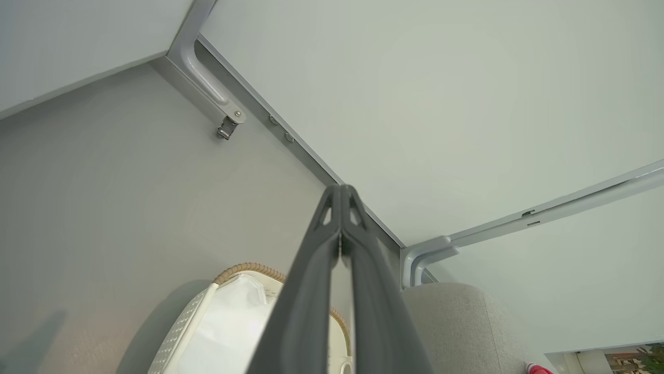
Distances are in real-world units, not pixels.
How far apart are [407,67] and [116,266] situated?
694 millimetres

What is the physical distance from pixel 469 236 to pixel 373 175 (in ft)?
1.248

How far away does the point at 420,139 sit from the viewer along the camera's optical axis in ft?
2.215

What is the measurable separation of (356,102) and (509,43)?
347mm

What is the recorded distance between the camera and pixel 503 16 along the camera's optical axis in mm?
474

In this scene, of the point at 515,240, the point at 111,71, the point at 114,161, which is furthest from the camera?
the point at 515,240

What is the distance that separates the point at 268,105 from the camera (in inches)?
28.50

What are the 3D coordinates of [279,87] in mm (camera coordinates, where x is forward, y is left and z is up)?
(685, 145, 298)

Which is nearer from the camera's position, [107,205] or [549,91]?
[107,205]

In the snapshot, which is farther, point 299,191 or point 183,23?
point 299,191

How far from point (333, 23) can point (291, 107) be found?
0.236 metres

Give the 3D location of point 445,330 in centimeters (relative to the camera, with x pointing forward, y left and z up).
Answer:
(61.3, -27.8, -33.2)

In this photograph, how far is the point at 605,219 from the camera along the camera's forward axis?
0.675m

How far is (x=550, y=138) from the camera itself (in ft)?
1.915

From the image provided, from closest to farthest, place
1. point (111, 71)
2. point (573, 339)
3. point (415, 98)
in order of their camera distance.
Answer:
point (111, 71)
point (415, 98)
point (573, 339)

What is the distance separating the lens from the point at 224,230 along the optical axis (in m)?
0.557

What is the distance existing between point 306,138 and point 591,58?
0.666 metres

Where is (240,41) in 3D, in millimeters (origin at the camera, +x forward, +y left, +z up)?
(639, 239, 401)

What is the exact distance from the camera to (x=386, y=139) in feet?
2.293

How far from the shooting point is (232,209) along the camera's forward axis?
595mm

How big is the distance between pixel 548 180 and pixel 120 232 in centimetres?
96.9

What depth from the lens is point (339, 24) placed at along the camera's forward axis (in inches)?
22.33

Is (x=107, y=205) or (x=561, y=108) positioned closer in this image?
(x=107, y=205)
